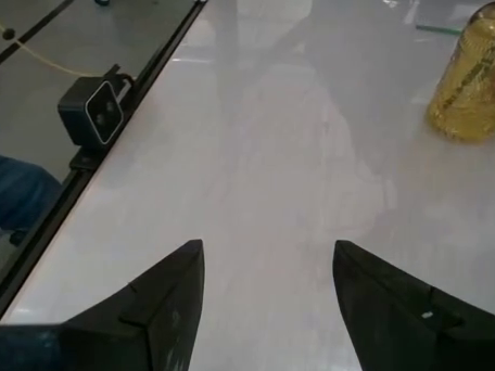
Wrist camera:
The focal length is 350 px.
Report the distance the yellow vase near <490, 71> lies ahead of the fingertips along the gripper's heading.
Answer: 19.0 centimeters
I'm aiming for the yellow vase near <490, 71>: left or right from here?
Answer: right
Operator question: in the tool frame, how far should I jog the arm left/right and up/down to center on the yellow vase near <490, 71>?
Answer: right: 18.4 centimeters, then up: 5.4 centimeters
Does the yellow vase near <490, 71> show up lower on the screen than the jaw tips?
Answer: no
